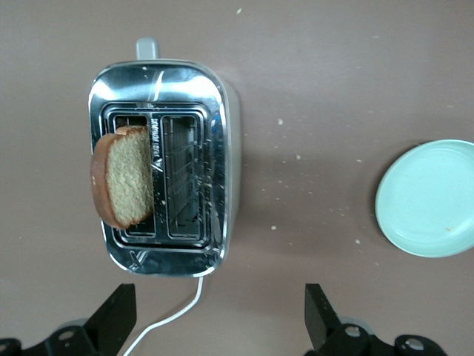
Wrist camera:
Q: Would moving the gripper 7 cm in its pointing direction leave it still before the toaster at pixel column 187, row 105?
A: yep
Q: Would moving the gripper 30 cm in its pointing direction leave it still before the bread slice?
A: nope
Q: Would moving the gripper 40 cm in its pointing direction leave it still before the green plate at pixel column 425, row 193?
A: nope
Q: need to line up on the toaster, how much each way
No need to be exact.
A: 4 cm left and 13 cm up
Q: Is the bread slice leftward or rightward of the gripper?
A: left
